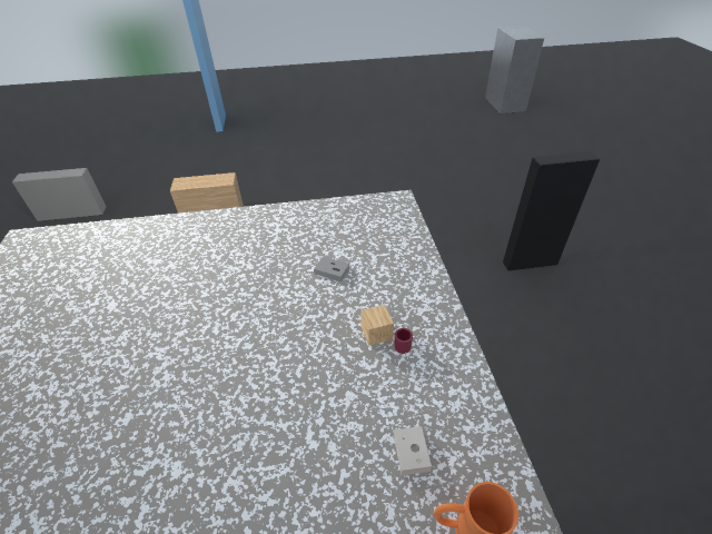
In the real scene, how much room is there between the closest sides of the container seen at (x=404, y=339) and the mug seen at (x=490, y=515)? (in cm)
29.3

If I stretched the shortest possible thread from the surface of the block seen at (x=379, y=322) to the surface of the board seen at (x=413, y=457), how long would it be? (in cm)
19.2

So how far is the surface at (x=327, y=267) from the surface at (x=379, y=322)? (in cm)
23.2

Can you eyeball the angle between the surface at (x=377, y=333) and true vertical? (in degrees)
1

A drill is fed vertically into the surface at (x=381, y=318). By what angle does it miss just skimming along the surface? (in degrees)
90

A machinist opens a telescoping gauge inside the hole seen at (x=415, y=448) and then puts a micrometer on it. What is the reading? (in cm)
1.5

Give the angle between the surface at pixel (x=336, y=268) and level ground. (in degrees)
2

